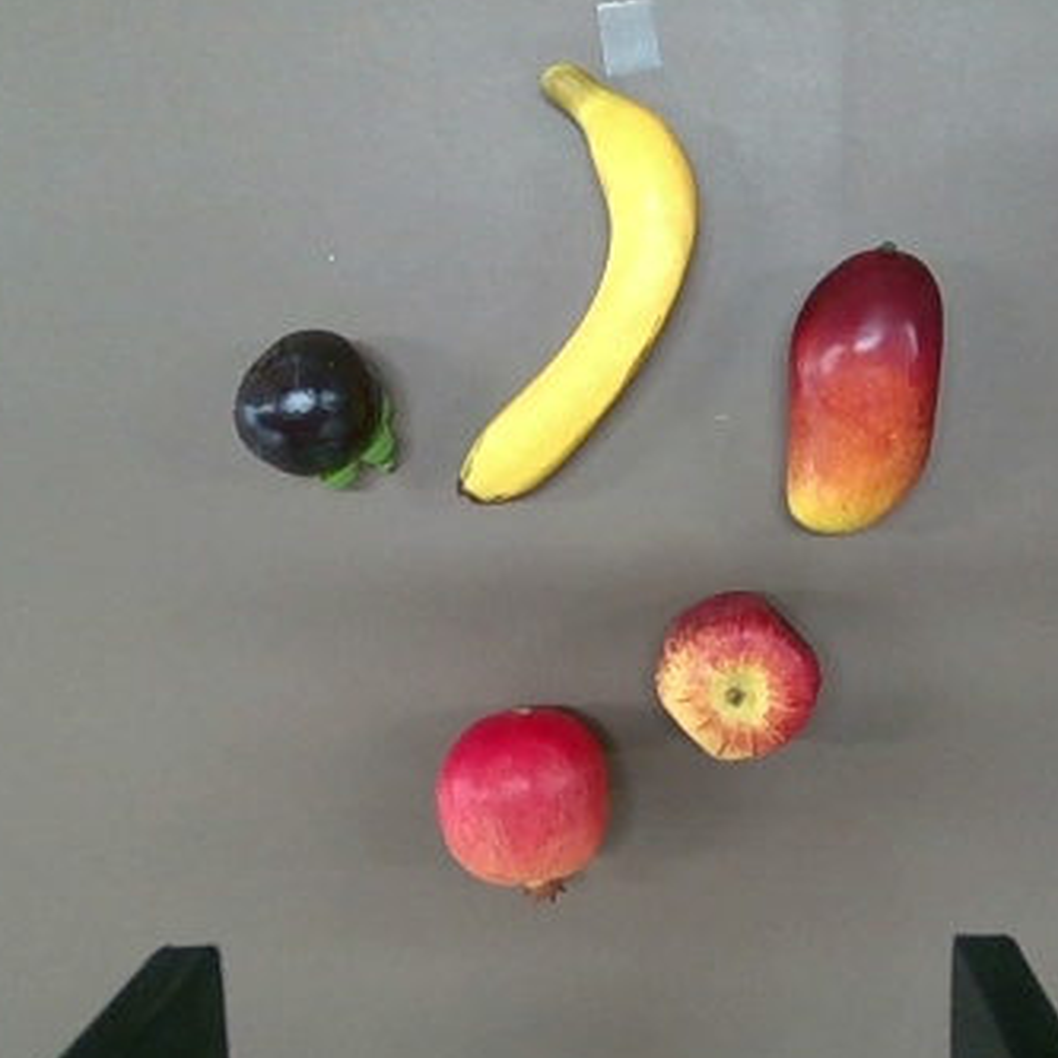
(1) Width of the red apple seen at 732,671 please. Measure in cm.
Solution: It measures about 6.9 cm.
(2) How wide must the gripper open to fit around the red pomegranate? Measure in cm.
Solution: roughly 7.4 cm
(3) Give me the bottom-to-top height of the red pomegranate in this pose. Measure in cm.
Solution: It's 6.5 cm tall.
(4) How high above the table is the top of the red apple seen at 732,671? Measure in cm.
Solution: It reaches 6.2 cm.
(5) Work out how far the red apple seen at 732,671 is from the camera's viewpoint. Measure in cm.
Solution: Depth: 51.4 cm.
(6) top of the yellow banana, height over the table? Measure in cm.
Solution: It reaches 3.6 cm.
